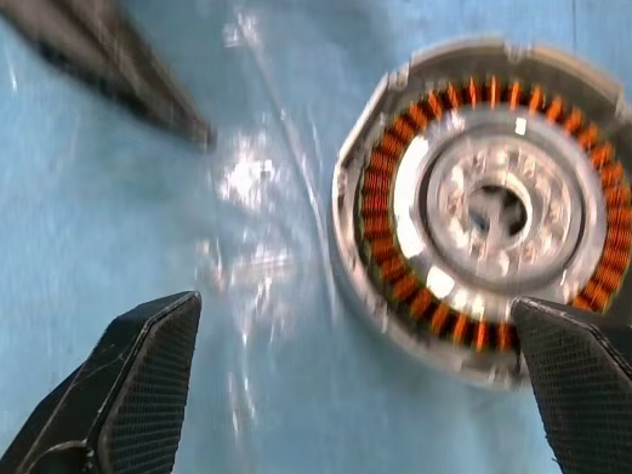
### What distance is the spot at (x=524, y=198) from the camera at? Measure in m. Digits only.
0.127

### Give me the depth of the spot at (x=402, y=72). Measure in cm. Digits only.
13.6

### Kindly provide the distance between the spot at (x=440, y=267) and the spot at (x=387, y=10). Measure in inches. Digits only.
3.9

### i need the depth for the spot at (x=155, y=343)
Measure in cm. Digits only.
7.5

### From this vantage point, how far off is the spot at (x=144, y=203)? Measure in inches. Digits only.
6.0

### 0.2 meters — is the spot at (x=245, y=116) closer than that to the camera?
yes

